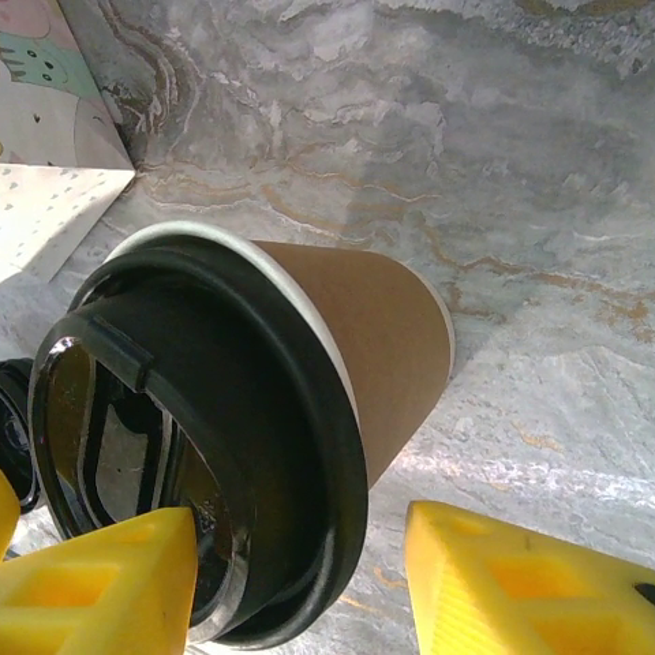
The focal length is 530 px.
is the gripper's straight-ahead path more than 16 mm wide of the tan paper cup at (380, 321)?
=> Yes
Which way should someone move the black lid at (188, 389) so it appears centred left-to-right in the photo, with the camera unchanged?
=> Right
